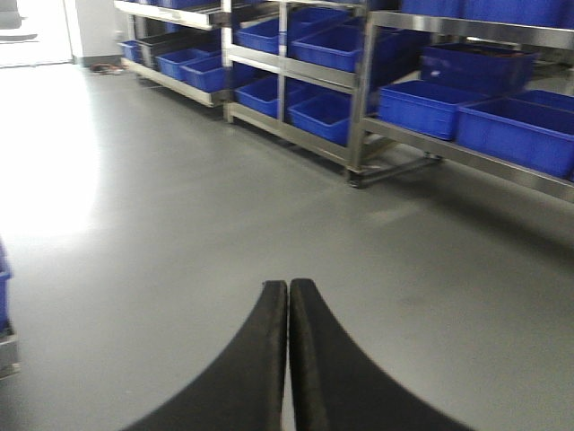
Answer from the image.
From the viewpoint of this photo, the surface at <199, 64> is 3.49 metres away.
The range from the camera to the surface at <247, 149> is 2.93 metres.
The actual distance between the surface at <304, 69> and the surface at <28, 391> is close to 2.07 metres.
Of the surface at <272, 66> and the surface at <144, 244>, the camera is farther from the surface at <272, 66>.
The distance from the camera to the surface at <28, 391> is 1.19 metres.
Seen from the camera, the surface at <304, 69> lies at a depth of 2.62 metres.
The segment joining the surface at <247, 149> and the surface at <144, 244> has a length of 1.23 metres.
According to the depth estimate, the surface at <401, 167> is 2.67 metres from the camera.
